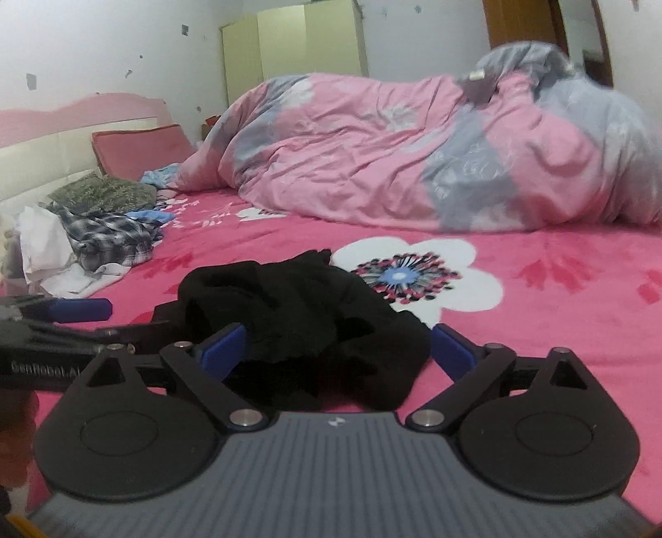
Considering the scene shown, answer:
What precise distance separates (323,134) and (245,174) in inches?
10.22

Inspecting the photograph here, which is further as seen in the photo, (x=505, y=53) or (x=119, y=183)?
(x=119, y=183)

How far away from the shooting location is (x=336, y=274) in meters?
0.243

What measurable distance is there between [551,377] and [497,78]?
74.3 cm

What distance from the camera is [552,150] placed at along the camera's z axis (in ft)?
1.282

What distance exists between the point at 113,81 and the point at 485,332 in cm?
177.8

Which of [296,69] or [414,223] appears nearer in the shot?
[414,223]

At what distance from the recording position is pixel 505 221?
1.376ft

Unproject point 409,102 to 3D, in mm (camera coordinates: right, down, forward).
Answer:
(190, -391, 719)

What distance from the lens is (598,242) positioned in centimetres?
35.8

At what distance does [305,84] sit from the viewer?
2.651 ft

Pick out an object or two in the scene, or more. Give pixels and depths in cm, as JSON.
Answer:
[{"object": "red pillow", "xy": [141, 149], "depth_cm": 117.2}, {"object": "plaid shirt", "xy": [112, 236], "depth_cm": 47.1}]

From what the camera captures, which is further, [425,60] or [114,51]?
[425,60]

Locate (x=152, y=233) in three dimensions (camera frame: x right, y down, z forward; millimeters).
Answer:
(-392, -42, 577)

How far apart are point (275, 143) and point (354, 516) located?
0.863 meters

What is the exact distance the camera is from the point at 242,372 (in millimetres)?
170

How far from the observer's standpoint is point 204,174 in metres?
1.024

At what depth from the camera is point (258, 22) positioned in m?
1.716
